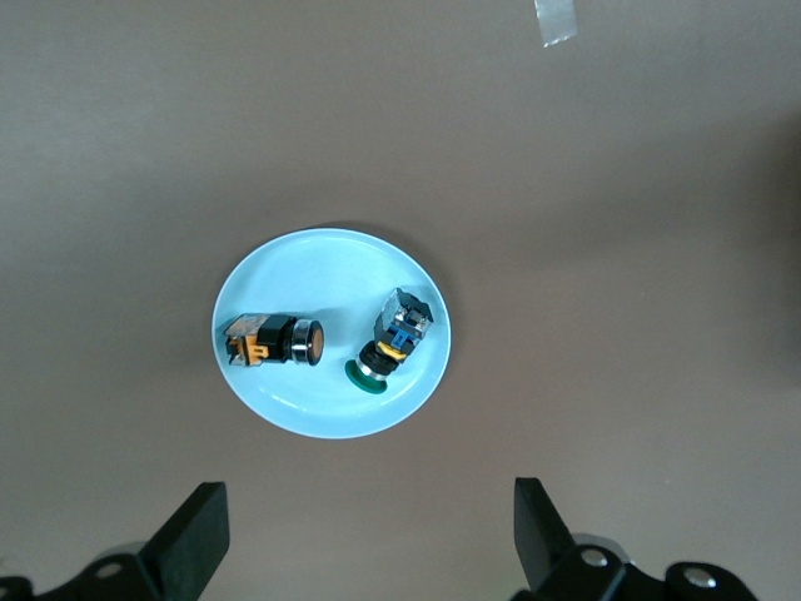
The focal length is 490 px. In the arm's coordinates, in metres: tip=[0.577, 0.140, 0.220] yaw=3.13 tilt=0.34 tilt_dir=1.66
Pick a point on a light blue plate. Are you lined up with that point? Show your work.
Light blue plate: pixel (332, 276)
Spot straight below the gripper: (379, 261)
Gap right in the picture ~ -0.037 m
Gap up in the picture ~ -0.010 m
Picture right, in the arm's axes = (cos(yaw), sin(yaw)) = (cos(3.13), sin(3.13)) = (-1.000, 0.012)
Picture up, in the arm's axes = (-sin(yaw), cos(yaw)) = (-0.012, -1.000)
Move = gap right * picture right + gap up * picture up = -0.037 * (-1.000, 0.012) + (-0.010) * (-0.012, -1.000) = (0.037, 0.010) m
Target = tip + move = (0.577, 0.140) + (0.037, 0.010) = (0.614, 0.150) m
Distance to move = sqrt(0.037**2 + 0.010**2) = 0.038 m
Lined up (within 0.02 m)? 0.038 >= 0.02, so no
